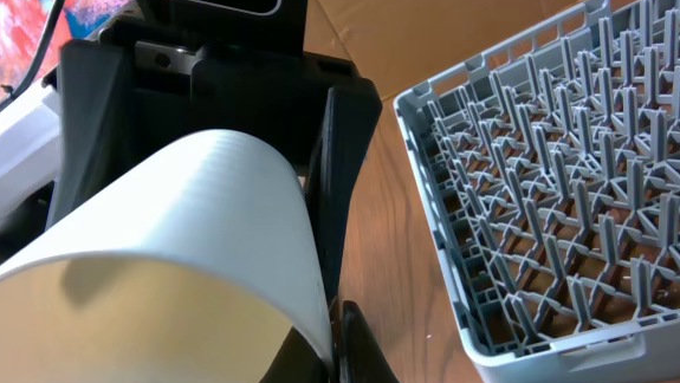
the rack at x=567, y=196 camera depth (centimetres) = 49.8
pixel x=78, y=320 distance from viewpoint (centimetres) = 9.6
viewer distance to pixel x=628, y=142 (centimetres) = 50.6
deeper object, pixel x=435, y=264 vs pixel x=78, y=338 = pixel x=435, y=264
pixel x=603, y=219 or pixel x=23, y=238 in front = pixel x=23, y=238
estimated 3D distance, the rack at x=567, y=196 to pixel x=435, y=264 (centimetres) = 18.8
